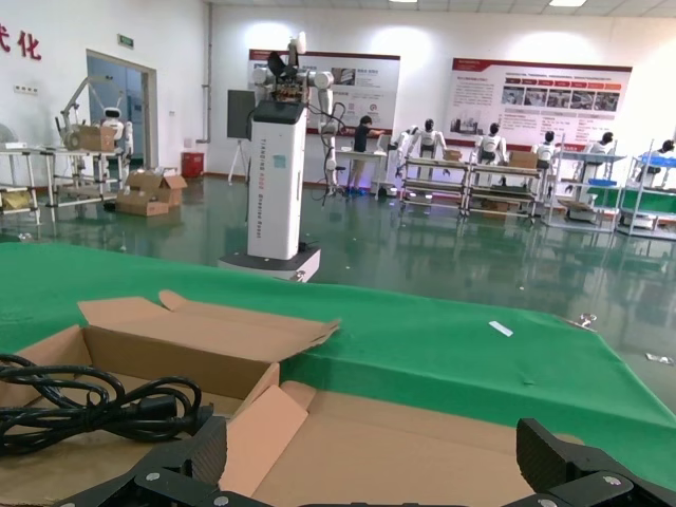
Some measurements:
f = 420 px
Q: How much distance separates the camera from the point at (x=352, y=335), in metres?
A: Around 0.612 m.
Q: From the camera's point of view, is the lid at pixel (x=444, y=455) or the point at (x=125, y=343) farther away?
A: The point at (x=125, y=343).
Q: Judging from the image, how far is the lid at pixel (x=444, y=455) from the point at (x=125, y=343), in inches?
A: Around 14.5 in.
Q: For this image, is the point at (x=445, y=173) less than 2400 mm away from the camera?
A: No.
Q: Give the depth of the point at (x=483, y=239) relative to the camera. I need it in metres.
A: Around 4.602 m.
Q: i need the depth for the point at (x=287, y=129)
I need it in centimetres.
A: Around 239.6 cm.
